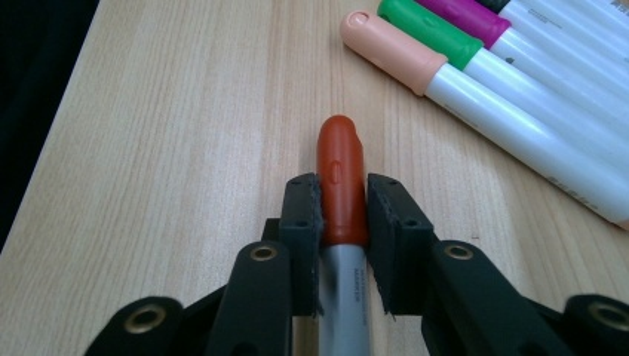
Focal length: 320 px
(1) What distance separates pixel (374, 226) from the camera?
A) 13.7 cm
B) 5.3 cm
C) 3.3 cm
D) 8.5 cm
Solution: D
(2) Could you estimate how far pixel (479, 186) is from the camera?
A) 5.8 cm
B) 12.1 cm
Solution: B
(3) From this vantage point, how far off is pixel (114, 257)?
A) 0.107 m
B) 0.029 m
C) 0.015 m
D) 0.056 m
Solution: A
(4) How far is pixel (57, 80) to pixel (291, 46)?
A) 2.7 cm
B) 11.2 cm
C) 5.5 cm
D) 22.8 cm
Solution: B
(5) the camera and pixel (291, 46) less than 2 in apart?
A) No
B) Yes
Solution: A
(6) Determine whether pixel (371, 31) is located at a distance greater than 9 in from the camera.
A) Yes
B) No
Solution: B
